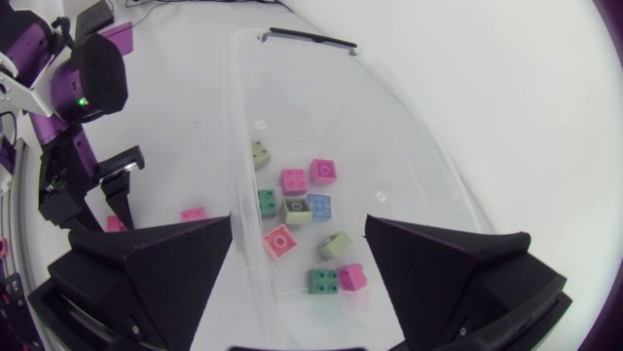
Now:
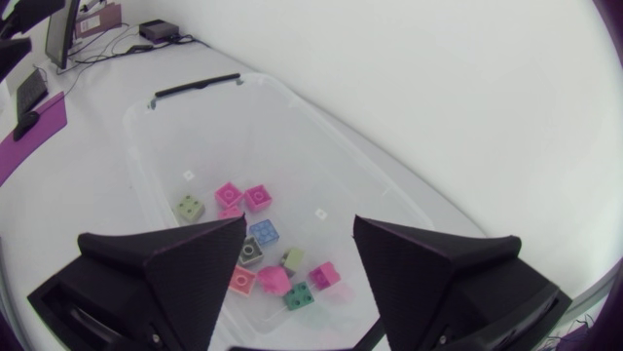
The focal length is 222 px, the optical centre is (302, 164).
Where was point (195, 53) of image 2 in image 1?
[277, 14]
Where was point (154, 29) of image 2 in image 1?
out of view
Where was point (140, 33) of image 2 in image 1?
out of view
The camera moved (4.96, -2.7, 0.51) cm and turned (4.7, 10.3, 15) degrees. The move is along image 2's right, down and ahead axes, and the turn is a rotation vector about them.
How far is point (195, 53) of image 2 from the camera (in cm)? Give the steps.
In image 1: (277, 14)
Lens distortion: too large to triangulate
Estimated depth: about 64.0 cm
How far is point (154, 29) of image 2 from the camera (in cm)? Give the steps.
In image 1: out of view, so can't triangulate
Estimated depth: about 61.9 cm
